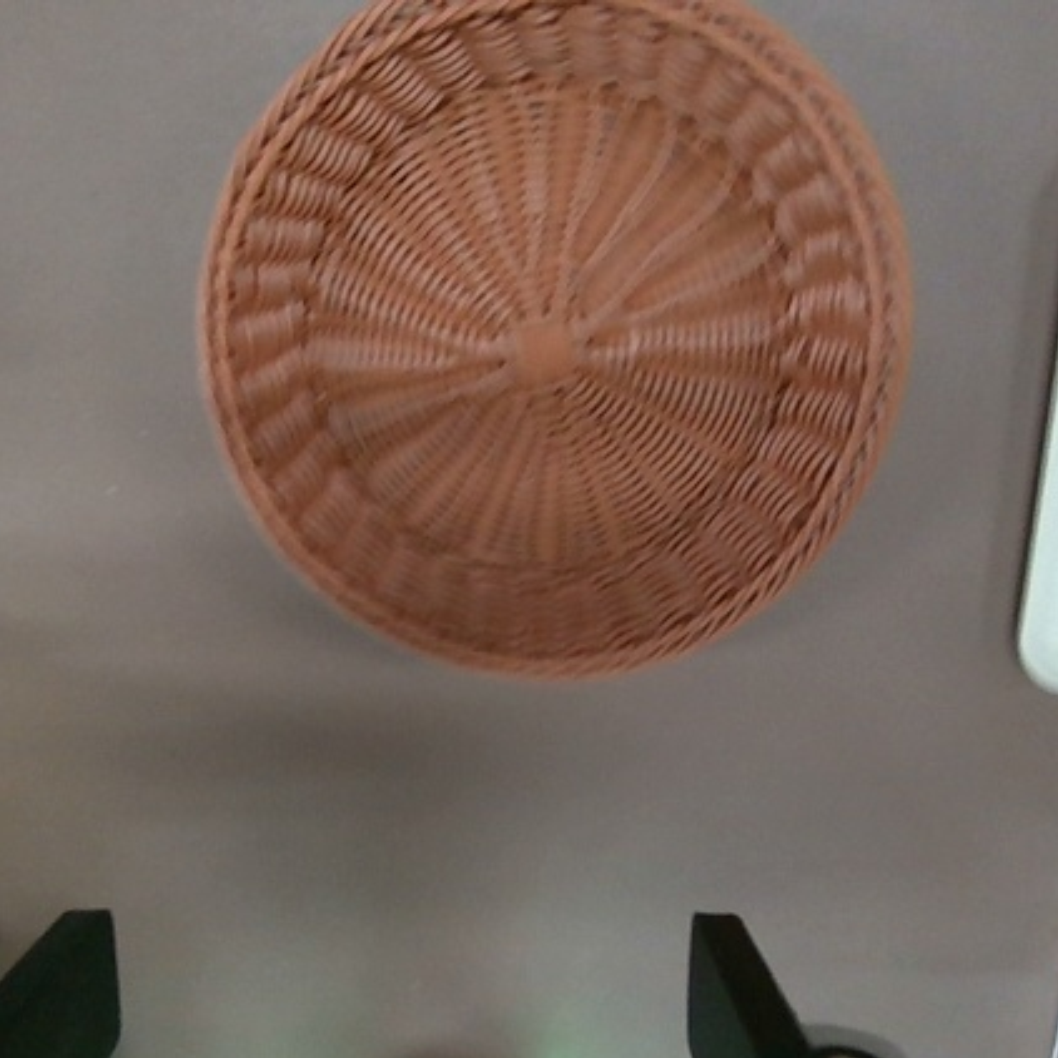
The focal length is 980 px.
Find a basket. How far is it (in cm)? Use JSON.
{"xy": [557, 327], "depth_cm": 43.6}
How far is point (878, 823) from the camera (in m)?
0.546
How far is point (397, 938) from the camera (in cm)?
60.2
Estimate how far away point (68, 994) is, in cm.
13.1
